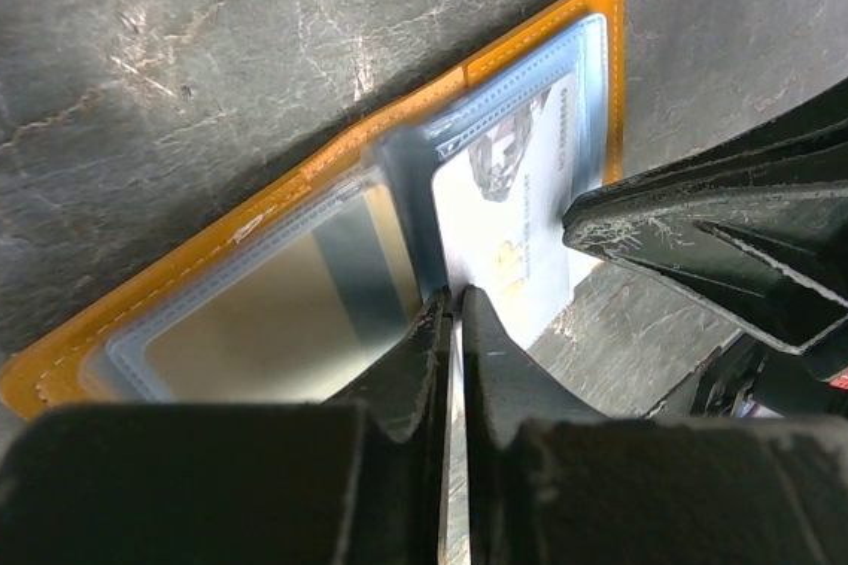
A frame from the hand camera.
Consider two statements: the beige-grey card near (264,316) is to the right of the white credit card near (516,219), and the beige-grey card near (264,316) is to the left of the white credit card near (516,219). Which statement holds, the first claim or the second claim?
The second claim
In 'from the camera, the beige-grey card near (264,316) is on the ___ of the white credit card near (516,219)', which option is incorrect, right or left?
Right
Turn the image a quarter turn anticlockwise: which of the beige-grey card near (264,316) or the white credit card near (516,219) is then nearer the right-hand edge?
The beige-grey card
